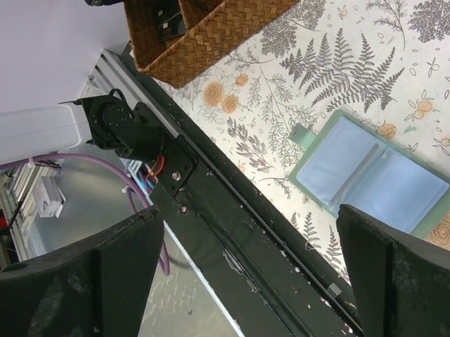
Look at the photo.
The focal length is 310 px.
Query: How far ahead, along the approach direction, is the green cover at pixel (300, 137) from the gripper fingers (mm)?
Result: 189 millimetres
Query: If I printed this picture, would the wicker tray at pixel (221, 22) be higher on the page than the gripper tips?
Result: yes
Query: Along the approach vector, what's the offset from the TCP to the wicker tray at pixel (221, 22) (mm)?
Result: 332 millimetres
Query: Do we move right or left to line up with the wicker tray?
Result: left
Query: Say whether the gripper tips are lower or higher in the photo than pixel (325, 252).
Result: higher
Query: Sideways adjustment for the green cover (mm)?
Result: 59 millimetres to the right
